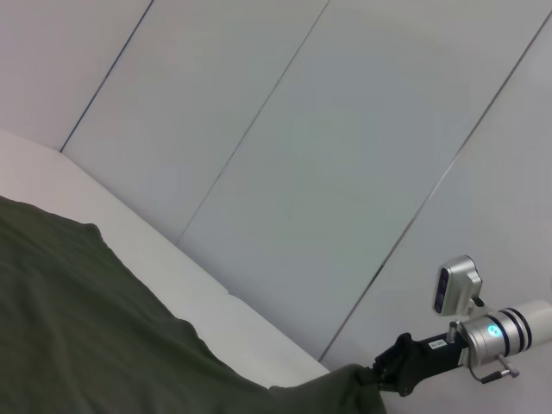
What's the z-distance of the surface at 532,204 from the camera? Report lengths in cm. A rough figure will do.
86 cm, roughly.
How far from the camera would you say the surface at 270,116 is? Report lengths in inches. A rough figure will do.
Maybe 42 in.
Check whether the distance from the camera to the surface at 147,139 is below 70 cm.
Nope.
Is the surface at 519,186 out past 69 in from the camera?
Nope.
